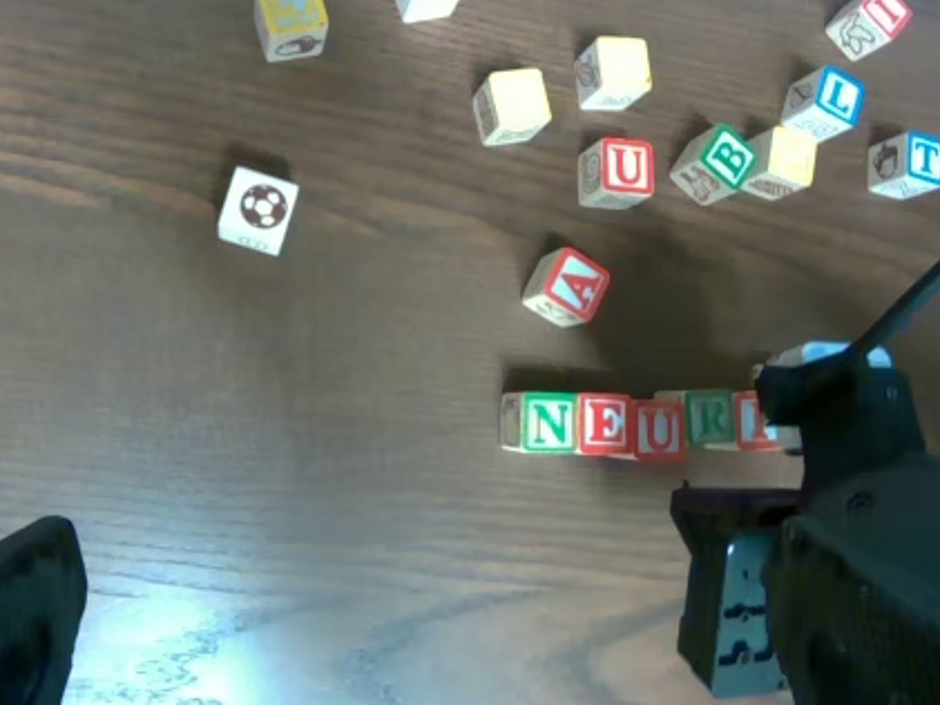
Edge to edge, how wide is the red-faced cube at 619,159? (Unit: inches)
Answer:
1.5 in
Give the depth of the yellow-faced cube at 291,16 relative to the camera. (Unit: inches)
Answer:
14.0 in
